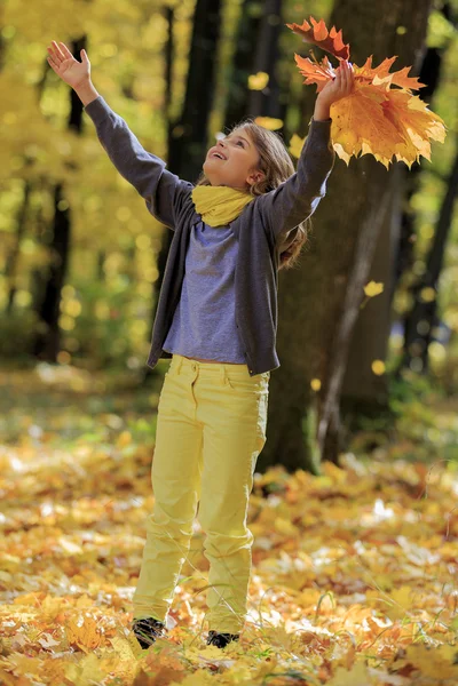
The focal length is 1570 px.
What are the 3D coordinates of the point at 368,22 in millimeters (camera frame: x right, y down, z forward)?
(952, -2199, 10728)

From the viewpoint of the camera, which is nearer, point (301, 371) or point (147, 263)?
point (301, 371)

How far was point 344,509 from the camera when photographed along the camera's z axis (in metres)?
10.2

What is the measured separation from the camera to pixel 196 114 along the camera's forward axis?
57.9 feet

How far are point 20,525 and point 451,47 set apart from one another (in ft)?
50.9

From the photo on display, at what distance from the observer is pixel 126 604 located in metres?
6.60

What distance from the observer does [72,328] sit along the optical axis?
119 feet

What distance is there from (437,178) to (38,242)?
366 inches

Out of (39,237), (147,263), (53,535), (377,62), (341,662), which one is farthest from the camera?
(147,263)

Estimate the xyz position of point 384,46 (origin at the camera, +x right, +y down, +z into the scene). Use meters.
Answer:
(1.05, -2.00, 10.57)

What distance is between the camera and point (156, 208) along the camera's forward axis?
6090 mm

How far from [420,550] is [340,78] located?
14.3 feet

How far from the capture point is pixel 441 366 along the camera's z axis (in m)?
37.9

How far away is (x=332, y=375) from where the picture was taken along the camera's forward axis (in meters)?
11.4

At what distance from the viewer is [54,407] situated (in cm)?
2154

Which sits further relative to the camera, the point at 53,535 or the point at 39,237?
the point at 39,237

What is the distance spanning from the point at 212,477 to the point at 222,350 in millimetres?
445

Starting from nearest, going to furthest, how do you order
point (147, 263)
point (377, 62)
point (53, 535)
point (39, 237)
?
1. point (53, 535)
2. point (377, 62)
3. point (39, 237)
4. point (147, 263)

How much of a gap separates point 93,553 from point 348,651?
376 cm

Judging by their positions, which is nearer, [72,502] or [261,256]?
[261,256]

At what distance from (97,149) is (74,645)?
19.8 m

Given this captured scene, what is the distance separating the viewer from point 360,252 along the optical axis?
11.0 m

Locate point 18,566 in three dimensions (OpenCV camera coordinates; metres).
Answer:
(-0.99, 1.05, 7.36)
